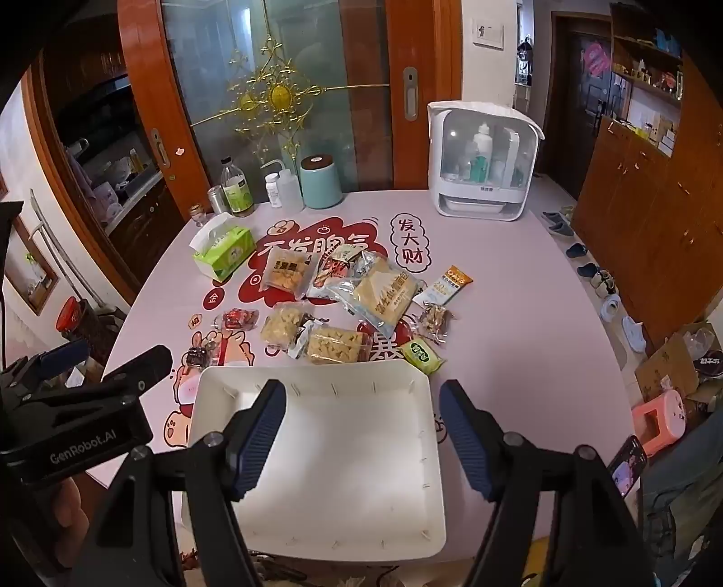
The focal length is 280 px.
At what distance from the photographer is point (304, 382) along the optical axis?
0.38 m

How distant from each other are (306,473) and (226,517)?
0.34 m

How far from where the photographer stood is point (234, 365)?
1.479ft

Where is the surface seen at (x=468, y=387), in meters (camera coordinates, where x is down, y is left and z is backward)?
(0.119, -0.164, -0.395)

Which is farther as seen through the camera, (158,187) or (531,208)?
(531,208)

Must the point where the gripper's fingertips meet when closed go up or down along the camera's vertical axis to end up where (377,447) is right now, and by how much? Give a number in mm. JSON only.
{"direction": "down", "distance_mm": 155}

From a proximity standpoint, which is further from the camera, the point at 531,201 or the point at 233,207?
the point at 531,201

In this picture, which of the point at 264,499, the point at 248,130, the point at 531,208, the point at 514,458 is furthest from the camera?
the point at 531,208

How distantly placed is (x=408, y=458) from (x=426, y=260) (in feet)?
1.30

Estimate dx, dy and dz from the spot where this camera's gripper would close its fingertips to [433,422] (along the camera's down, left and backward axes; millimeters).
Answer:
(89, -78, -156)

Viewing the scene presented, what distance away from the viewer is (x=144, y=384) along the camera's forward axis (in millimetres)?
102

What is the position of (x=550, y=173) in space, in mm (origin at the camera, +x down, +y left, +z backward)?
(-1625, -2228, -2411)

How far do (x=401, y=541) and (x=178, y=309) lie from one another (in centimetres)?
63.7

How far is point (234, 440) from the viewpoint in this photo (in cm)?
7.8

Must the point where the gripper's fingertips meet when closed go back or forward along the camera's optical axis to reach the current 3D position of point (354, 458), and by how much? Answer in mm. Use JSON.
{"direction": "forward", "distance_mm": 214}

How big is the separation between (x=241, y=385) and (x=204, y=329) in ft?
0.64

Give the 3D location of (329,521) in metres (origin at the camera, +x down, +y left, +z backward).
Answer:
(0.281, 0.044, -0.288)

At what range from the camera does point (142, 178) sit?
1206 mm

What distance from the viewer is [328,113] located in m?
0.62

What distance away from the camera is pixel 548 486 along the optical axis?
6.2cm

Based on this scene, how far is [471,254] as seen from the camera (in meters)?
0.58

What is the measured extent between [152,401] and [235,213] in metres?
0.58

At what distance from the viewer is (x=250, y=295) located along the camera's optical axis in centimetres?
55.1

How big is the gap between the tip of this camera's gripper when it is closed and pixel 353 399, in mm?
286

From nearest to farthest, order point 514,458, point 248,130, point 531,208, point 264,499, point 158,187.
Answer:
point 514,458, point 264,499, point 248,130, point 158,187, point 531,208

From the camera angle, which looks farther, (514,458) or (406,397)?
(406,397)

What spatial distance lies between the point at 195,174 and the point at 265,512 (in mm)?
931
